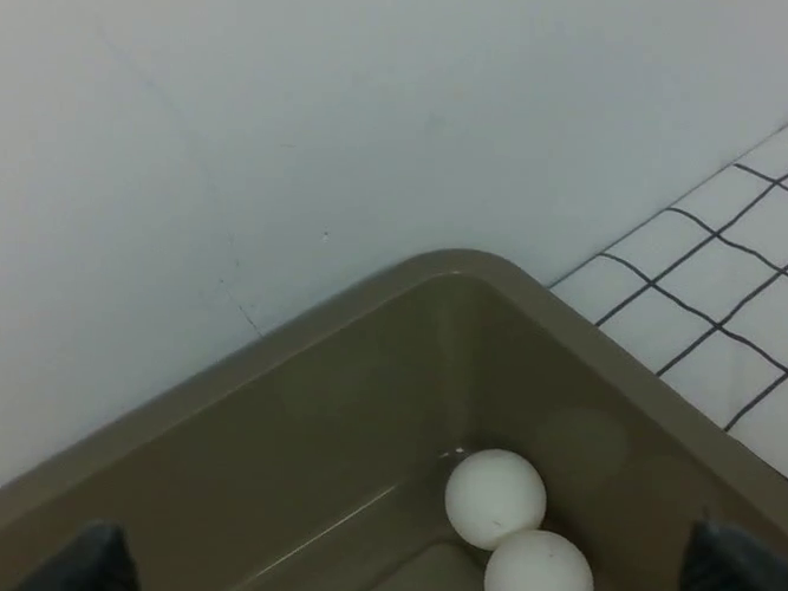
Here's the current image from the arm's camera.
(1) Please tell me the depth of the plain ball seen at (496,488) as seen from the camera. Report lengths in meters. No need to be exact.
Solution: Roughly 0.41 meters
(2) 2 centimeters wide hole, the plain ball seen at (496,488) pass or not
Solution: No
